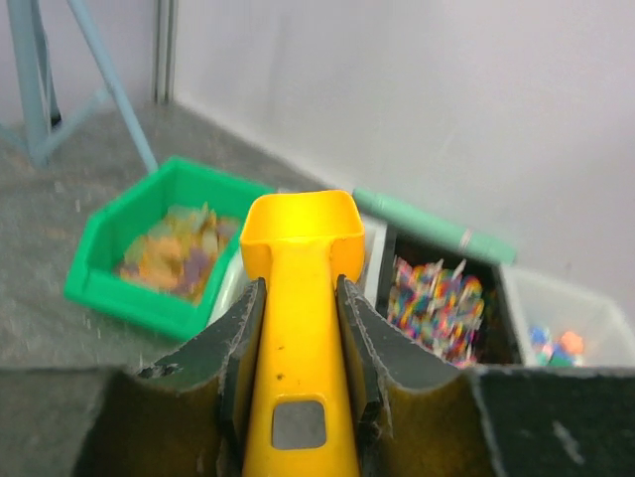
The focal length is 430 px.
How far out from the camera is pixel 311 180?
67.4 cm

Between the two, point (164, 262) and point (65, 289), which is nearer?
point (65, 289)

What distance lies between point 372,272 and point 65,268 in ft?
0.937

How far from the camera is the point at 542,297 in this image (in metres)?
0.441

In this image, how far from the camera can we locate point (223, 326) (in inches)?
3.98

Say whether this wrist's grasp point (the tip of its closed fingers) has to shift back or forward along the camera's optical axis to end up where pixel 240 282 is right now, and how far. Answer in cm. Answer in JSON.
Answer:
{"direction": "forward", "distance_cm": 19.2}

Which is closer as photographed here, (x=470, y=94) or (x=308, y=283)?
(x=308, y=283)

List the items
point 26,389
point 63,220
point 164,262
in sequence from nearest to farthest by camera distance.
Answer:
point 26,389 → point 164,262 → point 63,220

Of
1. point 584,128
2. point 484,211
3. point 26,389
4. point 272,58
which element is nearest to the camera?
point 26,389

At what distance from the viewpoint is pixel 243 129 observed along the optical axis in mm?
760

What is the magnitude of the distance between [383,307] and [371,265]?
0.057 metres

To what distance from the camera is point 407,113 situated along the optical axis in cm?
59.6

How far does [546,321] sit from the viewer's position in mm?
454

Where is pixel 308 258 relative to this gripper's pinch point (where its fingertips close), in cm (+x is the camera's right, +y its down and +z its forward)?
(0.2, -1.0, 0.5)

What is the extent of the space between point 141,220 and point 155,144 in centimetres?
28.0

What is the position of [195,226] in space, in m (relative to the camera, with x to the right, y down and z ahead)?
(-0.128, -0.013, 0.448)

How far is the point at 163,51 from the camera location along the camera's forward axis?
2.630 feet

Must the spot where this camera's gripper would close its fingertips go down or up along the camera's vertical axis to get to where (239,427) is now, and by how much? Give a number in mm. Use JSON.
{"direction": "down", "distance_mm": 20}

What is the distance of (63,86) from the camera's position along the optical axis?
2.298 ft

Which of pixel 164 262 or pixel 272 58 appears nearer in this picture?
pixel 164 262

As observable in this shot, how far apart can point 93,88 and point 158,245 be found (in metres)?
0.490

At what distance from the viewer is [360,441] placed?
87mm

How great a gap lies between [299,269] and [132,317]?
234mm

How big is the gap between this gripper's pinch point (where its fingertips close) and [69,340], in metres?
0.276

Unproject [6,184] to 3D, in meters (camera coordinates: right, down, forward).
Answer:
(-0.356, -0.062, 0.478)

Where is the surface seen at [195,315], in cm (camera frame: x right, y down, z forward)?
(-9.4, 5.9, 32.8)

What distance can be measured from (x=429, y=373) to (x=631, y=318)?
1.887 feet
